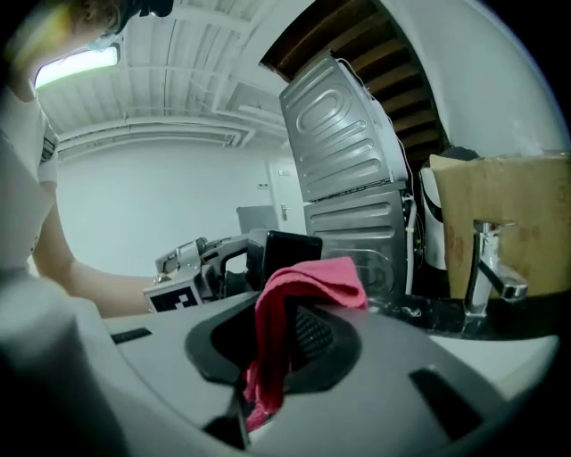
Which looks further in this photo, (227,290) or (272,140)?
(272,140)

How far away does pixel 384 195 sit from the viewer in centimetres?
43.9

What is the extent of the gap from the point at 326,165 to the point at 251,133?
1829 mm

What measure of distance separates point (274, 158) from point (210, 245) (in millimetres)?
2774

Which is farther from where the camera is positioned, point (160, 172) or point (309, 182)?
point (160, 172)

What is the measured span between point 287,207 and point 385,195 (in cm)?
221.5

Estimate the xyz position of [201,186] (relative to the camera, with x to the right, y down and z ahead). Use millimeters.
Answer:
(-1112, -592, 1740)

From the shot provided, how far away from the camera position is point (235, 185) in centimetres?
205.9

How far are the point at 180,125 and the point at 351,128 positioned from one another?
1.977 metres

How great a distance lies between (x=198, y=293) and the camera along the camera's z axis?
0.372ft

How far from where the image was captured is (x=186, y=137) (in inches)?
58.36

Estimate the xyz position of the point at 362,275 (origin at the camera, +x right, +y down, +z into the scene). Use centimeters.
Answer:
(38.9, 22.3, 54.8)

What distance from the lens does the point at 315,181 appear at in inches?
27.08

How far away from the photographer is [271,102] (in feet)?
4.742

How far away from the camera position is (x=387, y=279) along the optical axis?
0.457 meters

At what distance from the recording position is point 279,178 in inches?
102.20

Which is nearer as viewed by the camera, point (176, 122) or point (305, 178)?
point (305, 178)

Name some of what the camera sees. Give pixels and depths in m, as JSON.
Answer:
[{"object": "cloth", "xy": [299, 281], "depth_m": 0.095}, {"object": "black dispenser", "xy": [286, 252], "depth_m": 0.132}]
